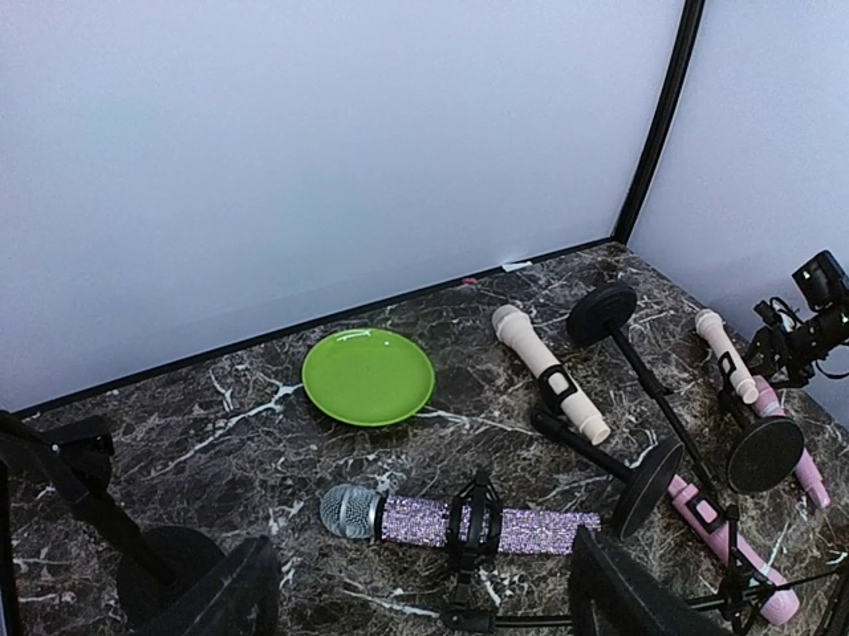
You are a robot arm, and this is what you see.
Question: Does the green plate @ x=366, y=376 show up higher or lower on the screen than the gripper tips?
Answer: In the photo, the green plate @ x=366, y=376 appears higher than the gripper tips.

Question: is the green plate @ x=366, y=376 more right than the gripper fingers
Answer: no

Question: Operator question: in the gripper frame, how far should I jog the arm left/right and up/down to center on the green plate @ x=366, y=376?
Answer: Go 5.9cm to the left and 18.6cm down.

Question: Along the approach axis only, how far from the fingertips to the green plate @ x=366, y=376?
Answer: 39.0cm in the pointing direction.

